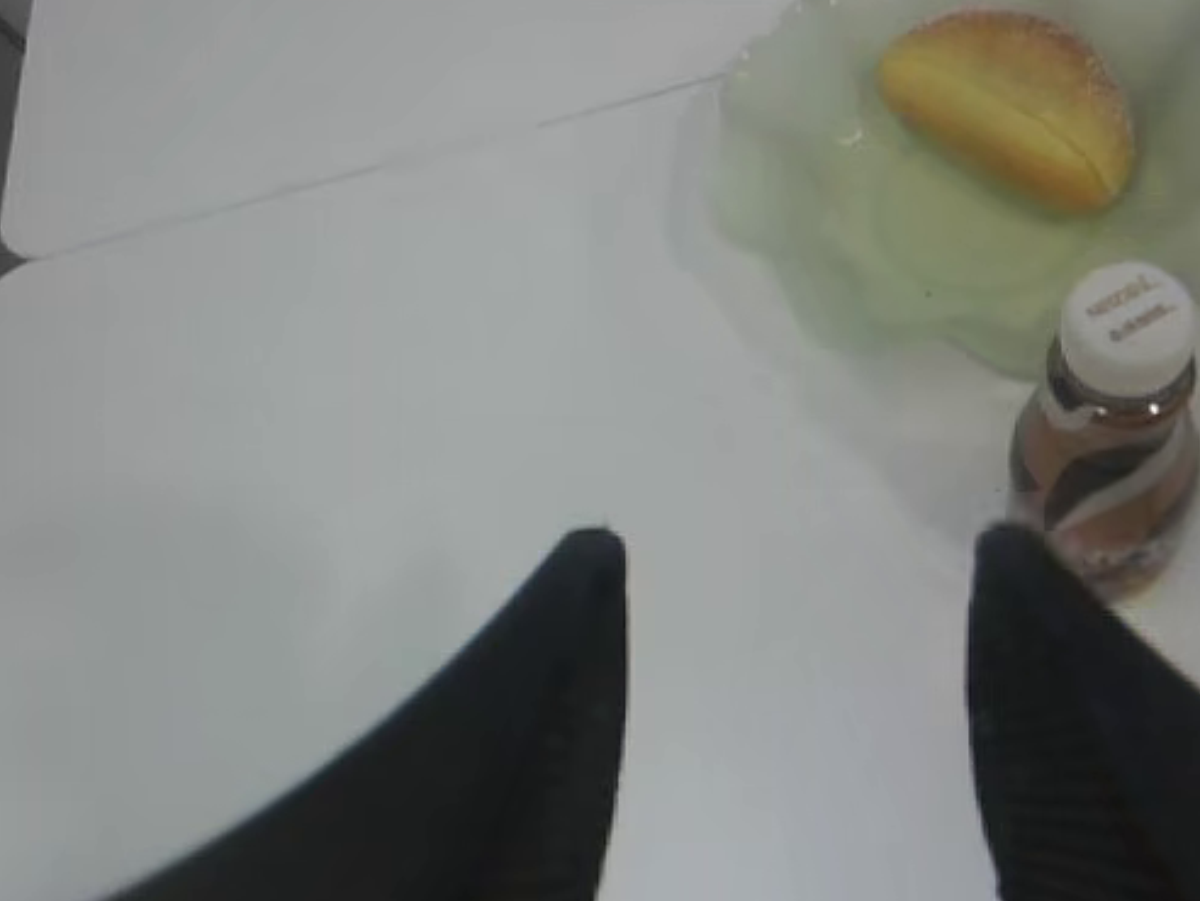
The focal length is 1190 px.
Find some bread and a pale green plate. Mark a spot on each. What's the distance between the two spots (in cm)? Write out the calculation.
Bread: pixel (1006, 91), depth ≈ 46.3 cm
Pale green plate: pixel (887, 239), depth ≈ 50.3 cm
Offset in the image plane ≈ 7.0 cm
Depth offset = 50.3 − 46.3 = 4.0 cm
Distance = √(offset in the image plane² + depth offset²) = √(7.0² + 4.0²) = 8.1 cm
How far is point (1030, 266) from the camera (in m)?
0.48
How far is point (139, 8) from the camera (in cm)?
65.9
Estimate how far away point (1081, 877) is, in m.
0.09
